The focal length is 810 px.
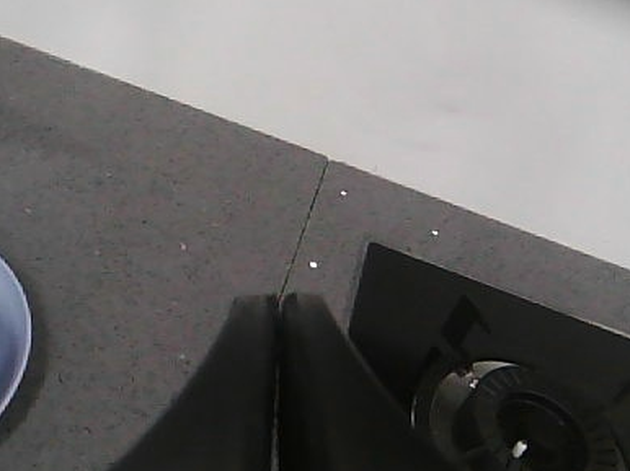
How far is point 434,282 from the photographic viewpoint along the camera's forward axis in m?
0.70

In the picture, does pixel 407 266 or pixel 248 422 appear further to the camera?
pixel 407 266

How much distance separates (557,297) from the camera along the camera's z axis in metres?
0.74

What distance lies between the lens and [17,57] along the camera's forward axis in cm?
78.3

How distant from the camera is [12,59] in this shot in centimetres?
78.0

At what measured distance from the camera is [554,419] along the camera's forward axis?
0.59 m

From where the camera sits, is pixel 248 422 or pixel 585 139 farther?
pixel 585 139

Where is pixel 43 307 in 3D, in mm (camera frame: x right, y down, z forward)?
(-194, 51, 585)

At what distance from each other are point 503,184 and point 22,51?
0.49 metres

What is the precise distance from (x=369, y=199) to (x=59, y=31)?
34.8cm

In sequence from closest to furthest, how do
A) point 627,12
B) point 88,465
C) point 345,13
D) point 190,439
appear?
point 190,439, point 88,465, point 627,12, point 345,13

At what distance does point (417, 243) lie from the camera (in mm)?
746

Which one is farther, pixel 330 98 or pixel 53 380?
pixel 330 98

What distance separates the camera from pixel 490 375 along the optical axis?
1.982 ft

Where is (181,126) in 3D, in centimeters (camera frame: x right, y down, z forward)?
(-12.9, -10.6, 78.0)

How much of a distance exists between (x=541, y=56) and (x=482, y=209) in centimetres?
17.3

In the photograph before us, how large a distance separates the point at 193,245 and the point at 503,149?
0.30 metres

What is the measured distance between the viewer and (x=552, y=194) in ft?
2.54

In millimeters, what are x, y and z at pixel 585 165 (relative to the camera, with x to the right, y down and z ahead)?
(244, -64, 745)

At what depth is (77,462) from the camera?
512 millimetres

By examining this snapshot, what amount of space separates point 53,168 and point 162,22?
0.18 metres

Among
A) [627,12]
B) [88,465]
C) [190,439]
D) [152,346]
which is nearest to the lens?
[190,439]

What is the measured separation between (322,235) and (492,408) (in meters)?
0.22
